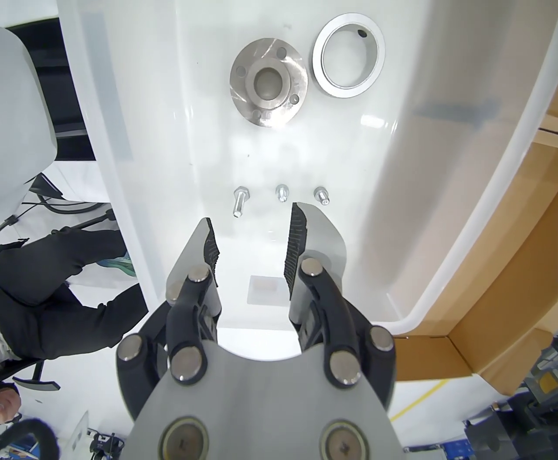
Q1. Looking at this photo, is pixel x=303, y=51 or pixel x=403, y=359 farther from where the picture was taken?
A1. pixel x=403, y=359

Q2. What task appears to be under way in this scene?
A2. The gripper appears to be about to pick up metal parts from a bin.

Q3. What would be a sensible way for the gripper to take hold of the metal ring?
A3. Grip it by opposite outer edges.

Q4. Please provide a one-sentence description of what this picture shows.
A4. A two-jawed gripper is positioned over a white plastic bin containing a flanged metal part, a metal ring and three small bolt-like fasteners, with a cardboard box and a partly visible person nearby.

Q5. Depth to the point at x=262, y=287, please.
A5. approximately 18.0 cm

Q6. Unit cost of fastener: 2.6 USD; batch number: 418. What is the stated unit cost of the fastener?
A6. 2.6 USD

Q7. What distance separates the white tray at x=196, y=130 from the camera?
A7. approximately 17.5 cm

